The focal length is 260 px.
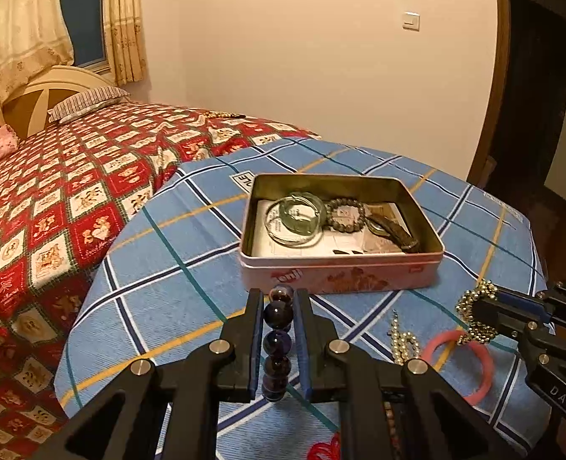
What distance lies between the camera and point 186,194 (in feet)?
1.152

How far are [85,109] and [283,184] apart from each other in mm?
1788

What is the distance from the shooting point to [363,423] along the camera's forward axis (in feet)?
0.145

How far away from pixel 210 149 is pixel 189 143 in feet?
0.212

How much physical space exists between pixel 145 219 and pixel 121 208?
0.097 m

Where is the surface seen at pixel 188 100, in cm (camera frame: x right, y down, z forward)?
(-92.5, -128.6, 221.4)

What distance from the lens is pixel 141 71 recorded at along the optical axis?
1.659 metres

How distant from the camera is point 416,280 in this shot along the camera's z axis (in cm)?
23.3

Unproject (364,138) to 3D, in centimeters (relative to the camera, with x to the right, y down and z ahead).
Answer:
(47.2, -52.4, 137.5)

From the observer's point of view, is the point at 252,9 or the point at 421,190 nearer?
the point at 421,190

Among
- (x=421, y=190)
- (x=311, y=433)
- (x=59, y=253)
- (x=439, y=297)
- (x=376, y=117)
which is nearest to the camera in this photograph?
(x=311, y=433)

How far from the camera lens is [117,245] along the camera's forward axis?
0.902ft

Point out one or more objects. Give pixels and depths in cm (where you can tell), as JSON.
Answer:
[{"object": "green bangle", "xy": [298, 213]}, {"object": "blue plaid tabletop", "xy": [172, 259], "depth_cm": 26.2}, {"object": "purple bead bracelet", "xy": [277, 339]}, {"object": "brown bead bracelet", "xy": [347, 213]}]

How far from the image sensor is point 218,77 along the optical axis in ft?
5.974

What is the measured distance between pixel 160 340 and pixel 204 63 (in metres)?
2.312

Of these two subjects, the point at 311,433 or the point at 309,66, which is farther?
the point at 309,66

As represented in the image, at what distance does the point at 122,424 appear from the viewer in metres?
0.039

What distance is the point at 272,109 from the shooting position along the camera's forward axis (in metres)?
1.673
